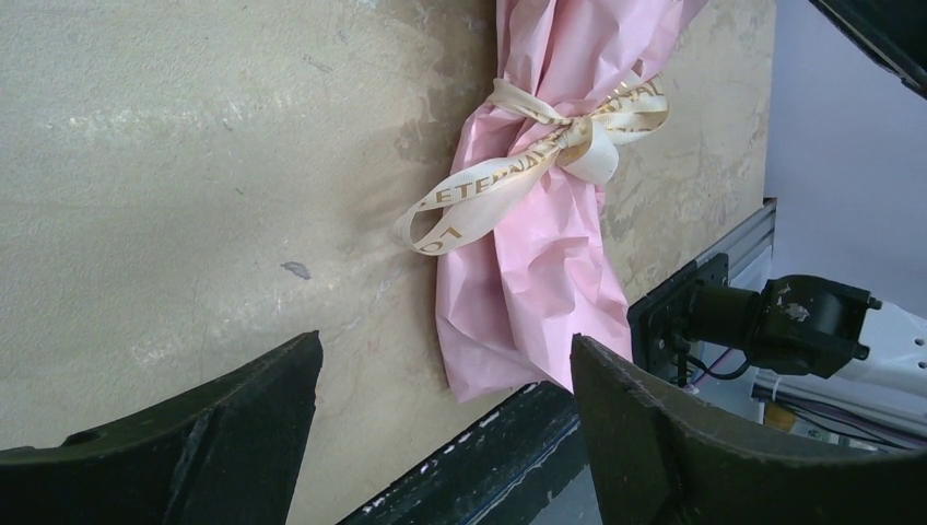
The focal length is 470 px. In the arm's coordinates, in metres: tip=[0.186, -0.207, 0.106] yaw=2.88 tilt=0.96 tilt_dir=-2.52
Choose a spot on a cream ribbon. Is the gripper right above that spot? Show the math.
Cream ribbon: pixel (481, 190)
Where the gripper would land: (309, 293)
Error right in the picture ≈ 0.060 m
Error up in the picture ≈ 0.048 m
Picture right, in the arm's axes = (cos(yaw), sin(yaw)) = (cos(2.88), sin(2.88)) = (-0.966, 0.259)
Picture up, in the arm's axes = (-sin(yaw), cos(yaw)) = (-0.259, -0.966)
Move = error right * picture right + error up * picture up = 0.060 * (-0.966, 0.259) + 0.048 * (-0.259, -0.966) = (-0.070, -0.031) m
Target = tip + move = (0.186, -0.207) + (-0.070, -0.031) = (0.116, -0.238) m
Distance to move = sqrt((-0.070)^2 + (-0.031)^2) = 0.077 m
Lined up (within 0.02 m)? 0.077 >= 0.02, so no
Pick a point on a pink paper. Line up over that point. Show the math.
Pink paper: pixel (529, 289)
Where the gripper would land: (309, 293)
Error right in the picture ≈ 0.089 m
Error up in the picture ≈ -0.001 m
Picture right, in the arm's axes = (cos(yaw), sin(yaw)) = (cos(2.88), sin(2.88)) = (-0.966, 0.259)
Picture up, in the arm's axes = (-sin(yaw), cos(yaw)) = (-0.259, -0.966)
Move = error right * picture right + error up * picture up = 0.089 * (-0.966, 0.259) + (-0.001) * (-0.259, -0.966) = (-0.086, 0.024) m
Target = tip + move = (0.186, -0.207) + (-0.086, 0.024) = (0.100, -0.183) m
Distance to move = sqrt((-0.086)^2 + 0.024^2) = 0.089 m
Lined up before the move (within 0.02 m)? 0.089 >= 0.02, so no
